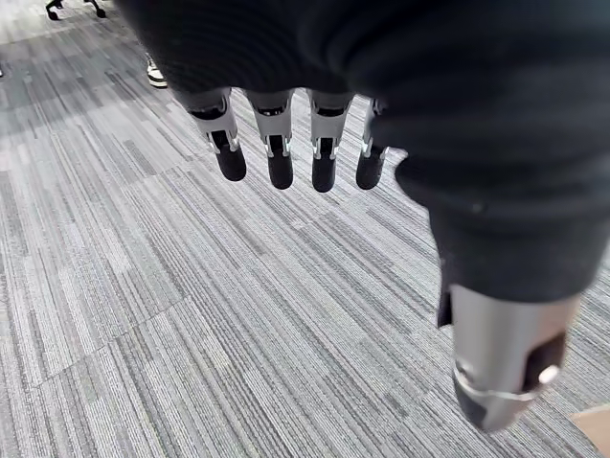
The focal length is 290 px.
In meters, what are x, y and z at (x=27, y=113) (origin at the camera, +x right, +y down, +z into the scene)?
(-1.121, -0.465, 1.211)

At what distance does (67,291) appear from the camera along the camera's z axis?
2.243 ft

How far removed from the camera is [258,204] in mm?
866

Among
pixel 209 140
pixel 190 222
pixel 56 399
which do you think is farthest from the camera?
pixel 190 222

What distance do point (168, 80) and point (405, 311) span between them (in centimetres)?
65.7

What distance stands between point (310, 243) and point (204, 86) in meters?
0.697

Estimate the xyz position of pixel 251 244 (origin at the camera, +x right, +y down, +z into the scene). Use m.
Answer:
(-0.140, 0.042, 0.769)

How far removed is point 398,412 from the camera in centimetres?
51.4

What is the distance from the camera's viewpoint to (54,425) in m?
0.507

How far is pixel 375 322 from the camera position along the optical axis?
2.054 feet

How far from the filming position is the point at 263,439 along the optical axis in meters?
0.492

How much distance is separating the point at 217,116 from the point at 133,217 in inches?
33.13

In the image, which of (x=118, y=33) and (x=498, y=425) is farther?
(x=118, y=33)

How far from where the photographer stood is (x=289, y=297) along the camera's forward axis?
2.192ft

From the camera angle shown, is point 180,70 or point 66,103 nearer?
point 180,70

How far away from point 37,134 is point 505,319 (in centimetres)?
151.6

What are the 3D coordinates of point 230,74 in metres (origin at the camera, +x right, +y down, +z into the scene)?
(-0.018, -0.038, 0.074)

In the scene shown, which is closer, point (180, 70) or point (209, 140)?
point (180, 70)

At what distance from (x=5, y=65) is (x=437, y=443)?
241.9 cm

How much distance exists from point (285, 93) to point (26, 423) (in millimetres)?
740

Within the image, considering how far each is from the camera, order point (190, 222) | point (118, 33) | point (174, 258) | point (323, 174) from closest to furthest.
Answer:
point (323, 174), point (174, 258), point (190, 222), point (118, 33)

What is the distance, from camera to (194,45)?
6.7 cm

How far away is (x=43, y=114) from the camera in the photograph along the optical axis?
3.955ft
